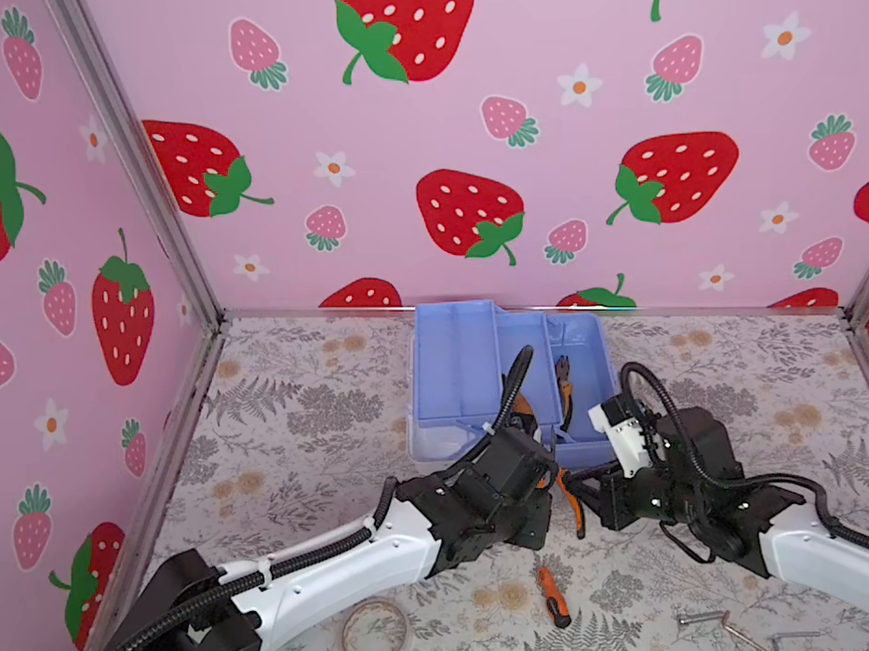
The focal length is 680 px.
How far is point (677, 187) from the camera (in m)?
1.083
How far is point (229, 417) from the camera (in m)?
1.096
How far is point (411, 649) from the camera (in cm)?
86.3
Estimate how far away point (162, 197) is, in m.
1.053
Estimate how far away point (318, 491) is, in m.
1.011
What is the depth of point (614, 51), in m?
0.922
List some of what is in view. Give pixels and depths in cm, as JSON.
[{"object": "metal bolt screw", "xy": [704, 617], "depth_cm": 89.0}, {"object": "clear tape roll", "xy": [374, 632], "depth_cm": 87.8}]
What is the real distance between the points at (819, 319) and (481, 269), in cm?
62.4
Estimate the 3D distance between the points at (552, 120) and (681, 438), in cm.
56.3
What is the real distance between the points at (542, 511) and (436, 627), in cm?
25.2
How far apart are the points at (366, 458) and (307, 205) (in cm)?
42.3
